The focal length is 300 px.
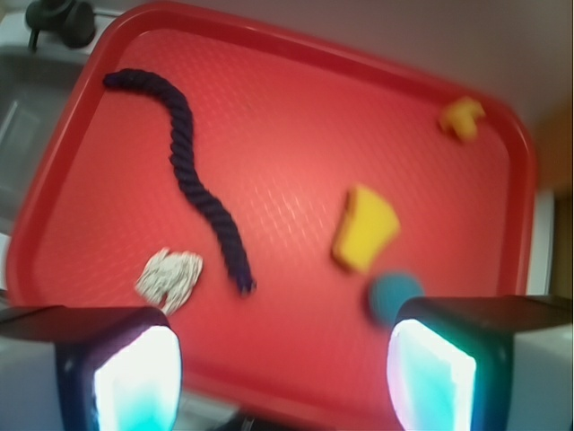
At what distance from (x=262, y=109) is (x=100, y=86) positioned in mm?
151

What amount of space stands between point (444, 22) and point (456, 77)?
0.057m

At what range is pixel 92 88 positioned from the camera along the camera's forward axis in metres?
0.257

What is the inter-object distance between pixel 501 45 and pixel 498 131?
8.4 cm

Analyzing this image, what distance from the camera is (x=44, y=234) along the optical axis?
237 millimetres

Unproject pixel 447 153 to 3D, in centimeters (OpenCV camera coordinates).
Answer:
(17.0, -6.4, 27.8)

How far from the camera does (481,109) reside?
0.890 feet

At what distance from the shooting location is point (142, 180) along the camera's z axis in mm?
250

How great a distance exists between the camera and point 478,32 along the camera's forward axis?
0.776ft

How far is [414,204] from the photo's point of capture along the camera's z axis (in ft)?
0.874

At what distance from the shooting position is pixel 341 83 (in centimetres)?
28.3

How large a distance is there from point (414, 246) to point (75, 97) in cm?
33.0

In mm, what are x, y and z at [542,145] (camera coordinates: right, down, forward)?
(269, -75, 270)

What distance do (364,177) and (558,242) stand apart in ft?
0.698

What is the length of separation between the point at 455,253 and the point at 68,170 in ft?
1.150

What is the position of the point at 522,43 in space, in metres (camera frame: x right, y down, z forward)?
(0.219, -0.155, 0.229)

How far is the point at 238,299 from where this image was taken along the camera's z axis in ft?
0.788

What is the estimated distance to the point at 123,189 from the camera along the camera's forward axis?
24.7 cm
